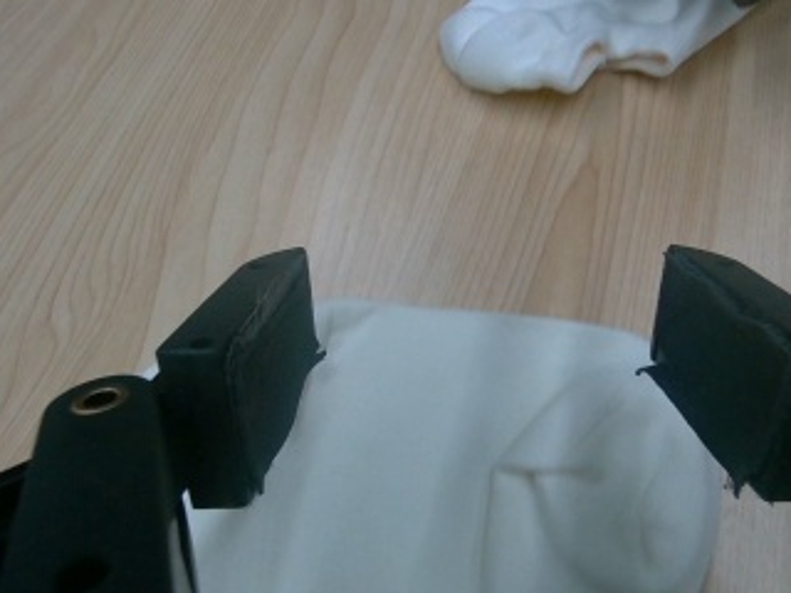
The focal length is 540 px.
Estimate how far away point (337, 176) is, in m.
0.19
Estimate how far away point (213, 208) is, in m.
0.19
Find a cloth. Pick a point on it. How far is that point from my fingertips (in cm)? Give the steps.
Where the fingertips would meet: pixel (498, 306), depth ≈ 11.2 cm
Cloth: pixel (520, 43), depth ≈ 17.8 cm
Ahead = object depth − fingertip depth = 17.8 − 11.2 = 6.6 cm
Right of the fingertips ≈ 1.3 cm
Down from the fingertips ≈ -8.6 cm
Total distance = √(ahead² + right² + down²) = √(6.6² + 1.3² + (-8.6)²) = 10.9 cm
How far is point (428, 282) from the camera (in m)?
0.16
